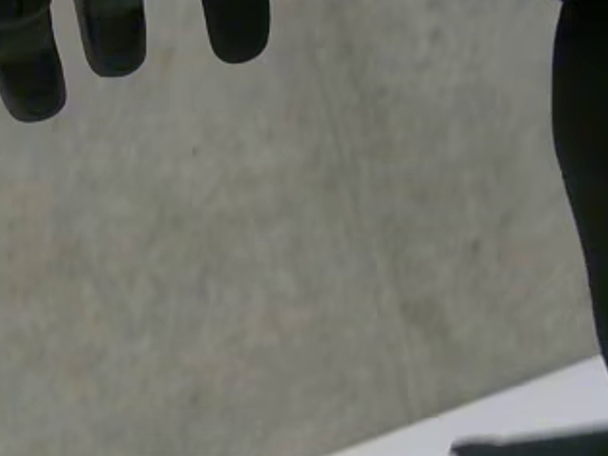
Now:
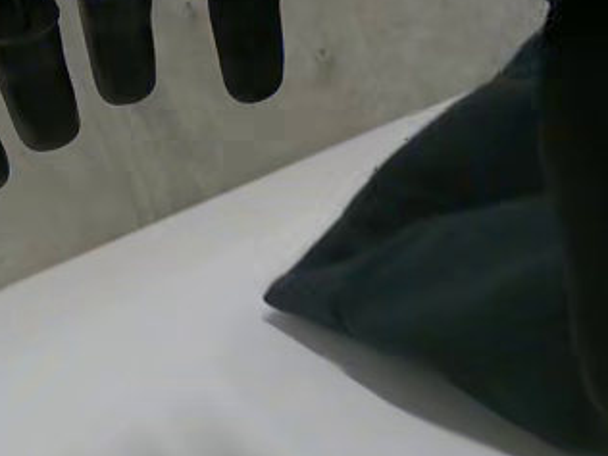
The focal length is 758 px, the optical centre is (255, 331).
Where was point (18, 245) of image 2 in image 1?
[306, 432]
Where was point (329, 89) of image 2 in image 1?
[589, 305]
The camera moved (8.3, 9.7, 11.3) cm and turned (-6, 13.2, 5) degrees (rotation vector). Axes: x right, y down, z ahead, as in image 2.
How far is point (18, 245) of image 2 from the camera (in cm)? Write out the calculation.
Same point in image 1: (306, 432)
Lens distortion: small
With the camera's turn undone = (306, 432) rotated by (6, -13.2, -5) degrees = (136, 355)
Shift in x = 136 - 18 = 118 px
Pixels from centre = 136 - 255 = -119 px
Depth = (focal length × move right - pixels from centre × move ahead) / shift = (758 × 8.3 - (-119) × 11.3) / 118 = (6291.4 - (-1344.7)) / 118 = 7636.1 / 118 = 64.7 cm
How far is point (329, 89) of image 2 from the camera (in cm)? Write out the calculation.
Same point in image 1: (589, 305)
Lens distortion: small
With the camera's turn undone = (589, 305) rotated by (6, -13.2, -5) degrees = (392, 209)
Shift in y = 209 - 89 = 120 px
Pixels from centre = 209 - 331 = -122 px
Depth = (focal length × move down - pixels from centre × move ahead) / shift = (758 × 9.7 - (-122) × 11.3) / 120 = (7352.6 - (-1378.6)) / 120 = 8731.2 / 120 = 72.8 cm
